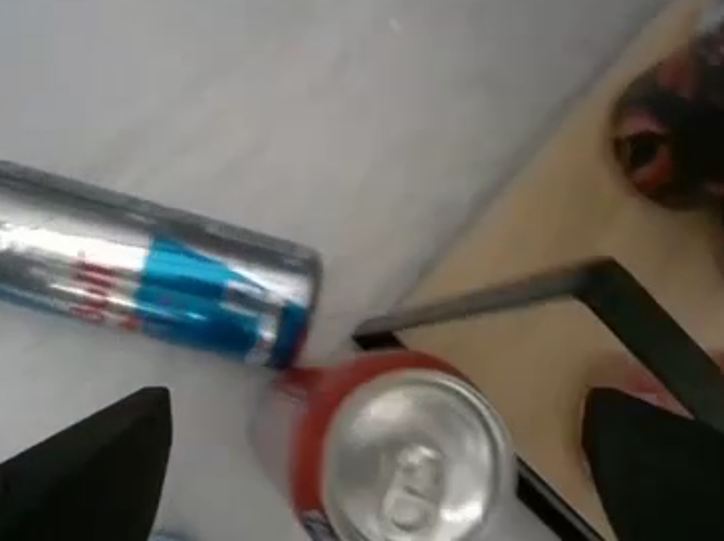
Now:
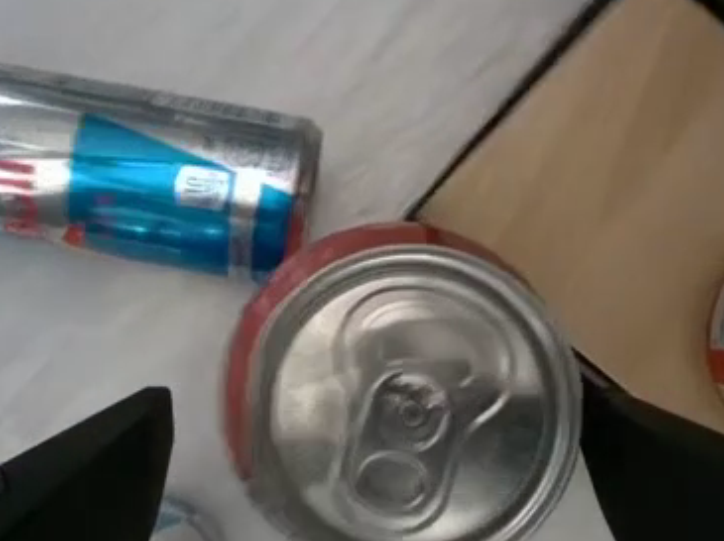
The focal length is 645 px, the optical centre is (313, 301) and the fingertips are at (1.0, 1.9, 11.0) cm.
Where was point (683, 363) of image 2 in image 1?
[561, 449]
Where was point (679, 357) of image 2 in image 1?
[558, 441]
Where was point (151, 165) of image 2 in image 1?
[205, 278]
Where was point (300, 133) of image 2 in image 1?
[312, 262]
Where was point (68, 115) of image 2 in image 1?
[142, 234]
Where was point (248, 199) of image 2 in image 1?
[275, 310]
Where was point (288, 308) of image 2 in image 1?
[351, 411]
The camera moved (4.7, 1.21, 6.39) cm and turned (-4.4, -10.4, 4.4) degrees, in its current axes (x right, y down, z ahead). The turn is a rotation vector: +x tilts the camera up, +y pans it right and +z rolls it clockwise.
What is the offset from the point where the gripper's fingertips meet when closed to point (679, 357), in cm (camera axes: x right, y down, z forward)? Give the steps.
Match in image 1: (558, 441)
Lens distortion: small
With the camera's turn undone = (558, 441) rotated by (4.4, 10.4, -4.4) degrees = (708, 375)
Parallax in x = 708 - 679 = 29 px
Pixels from centre = 708 - 313 = 395 px
Depth = (focal length * move right - pixels from centre * move ahead) / parallax = (645 * 4.7 - 395 * 6.39) / 29 = (3031.5 - 2524.05) / 29 = 507.45 / 29 = 17.5 cm
Right of the camera = (x - centre x) * depth / focal length = (679 - 313) * 17.5 / 645 = 9.9 cm
Down from the camera = (y - centre y) * depth / focal length = (357 - 301) * 17.5 / 645 = 1.5 cm
Offset = (right, down, depth) - fingertips = (9.9, 1.5, 17.5) - (1.0, 1.9, 11.0) = (8.9, -0.4, 6.5) cm
Between the fingers? no
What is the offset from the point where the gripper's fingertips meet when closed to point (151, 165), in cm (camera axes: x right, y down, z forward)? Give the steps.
Match in image 1: (205, 278)
Lens distortion: small
With the camera's turn undone = (205, 278) rotated by (4.4, 10.4, -4.4) degrees = (319, 233)
Parallax in x = 319 - 151 = 168 px
Pixels from centre = 319 - 313 = 6 px
Depth = (focal length * move right - pixels from centre * move ahead) / parallax = (645 * 4.7 - 6 * 6.39) / 168 = (3031.5 - 38.34) / 168 = 2993.16 / 168 = 17.8 cm
Right of the camera = (x - centre x) * depth / focal length = (151 - 313) * 17.8 / 645 = -4.5 cm
Down from the camera = (y - centre y) * depth / focal length = (165 - 301) * 17.8 / 645 = -3.8 cm
Offset = (right, down, depth) - fingertips = (-4.5, -3.8, 17.8) - (1.0, 1.9, 11.0) = (-5.5, -5.7, 6.8) cm
Between the fingers? no
